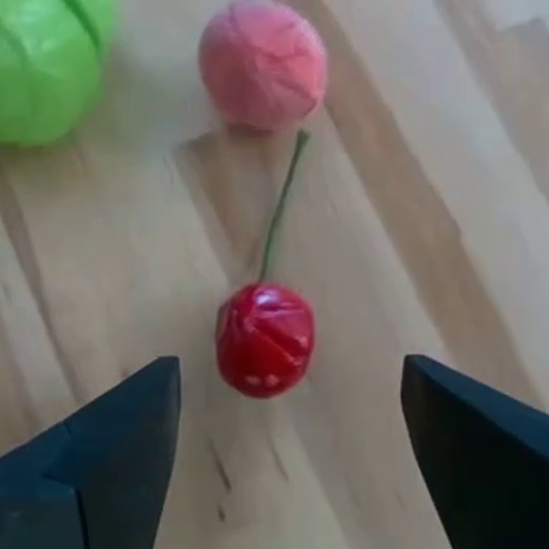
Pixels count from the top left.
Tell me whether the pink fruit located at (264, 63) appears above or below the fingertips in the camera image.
In the camera image, the pink fruit located at (264, 63) is above the fingertips.

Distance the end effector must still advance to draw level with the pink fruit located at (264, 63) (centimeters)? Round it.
About 3 cm, forward only.

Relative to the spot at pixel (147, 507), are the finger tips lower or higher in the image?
In the image, the finger tips appear higher than the spot at pixel (147, 507).

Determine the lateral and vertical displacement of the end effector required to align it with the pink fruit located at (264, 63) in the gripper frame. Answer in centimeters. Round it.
The sideways and vertical offset from the gripper's axis to the pink fruit located at (264, 63) is 1 cm left and 6 cm up.

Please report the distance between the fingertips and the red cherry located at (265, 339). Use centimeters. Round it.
Around 1 cm to the red cherry located at (265, 339).

